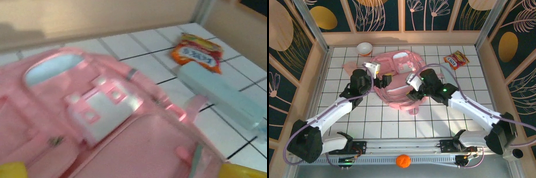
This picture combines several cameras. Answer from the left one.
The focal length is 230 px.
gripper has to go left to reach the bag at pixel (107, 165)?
yes
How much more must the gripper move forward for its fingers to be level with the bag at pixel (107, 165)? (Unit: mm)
I'd say 139 millimeters.
